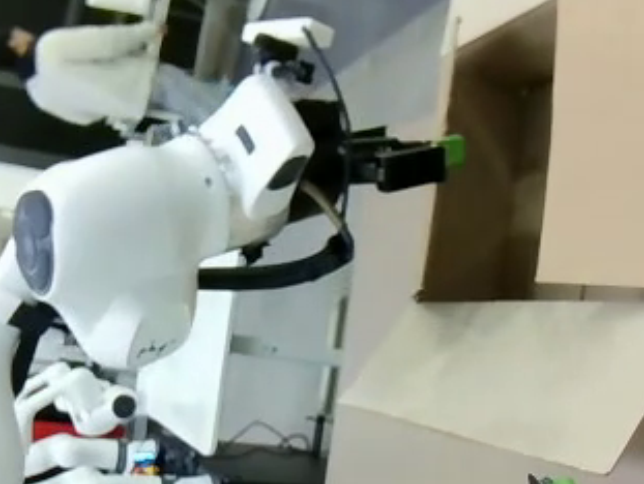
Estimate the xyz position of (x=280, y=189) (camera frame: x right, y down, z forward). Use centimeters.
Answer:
(-2.7, -3.6, 50.4)

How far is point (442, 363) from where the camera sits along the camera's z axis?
59.9 cm

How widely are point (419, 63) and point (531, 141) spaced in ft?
7.134

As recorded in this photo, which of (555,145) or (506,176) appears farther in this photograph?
(506,176)

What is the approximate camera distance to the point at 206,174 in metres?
0.501

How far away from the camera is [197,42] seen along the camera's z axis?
5.414m

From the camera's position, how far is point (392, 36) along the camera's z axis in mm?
3101

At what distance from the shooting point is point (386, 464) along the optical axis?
0.896 m

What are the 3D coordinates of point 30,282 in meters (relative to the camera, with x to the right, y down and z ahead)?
(-0.195, 0.024, 0.479)

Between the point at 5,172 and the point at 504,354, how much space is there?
504.9 centimetres

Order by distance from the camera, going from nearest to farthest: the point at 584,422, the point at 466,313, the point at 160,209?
the point at 584,422 < the point at 160,209 < the point at 466,313

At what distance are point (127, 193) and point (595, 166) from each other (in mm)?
302

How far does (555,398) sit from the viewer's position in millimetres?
451

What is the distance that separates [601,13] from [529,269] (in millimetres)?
295

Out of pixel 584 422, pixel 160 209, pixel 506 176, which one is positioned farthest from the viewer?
pixel 506 176

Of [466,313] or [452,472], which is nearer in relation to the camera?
[466,313]

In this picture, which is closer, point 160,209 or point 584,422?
point 584,422

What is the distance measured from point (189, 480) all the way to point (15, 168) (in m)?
3.781

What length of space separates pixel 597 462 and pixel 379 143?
28.3 centimetres

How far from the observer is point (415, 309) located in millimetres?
694

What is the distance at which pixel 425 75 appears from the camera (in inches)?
109.17

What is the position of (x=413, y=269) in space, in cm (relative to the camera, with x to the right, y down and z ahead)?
(11.4, 3.4, 93.8)

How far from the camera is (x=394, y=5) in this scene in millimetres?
3147
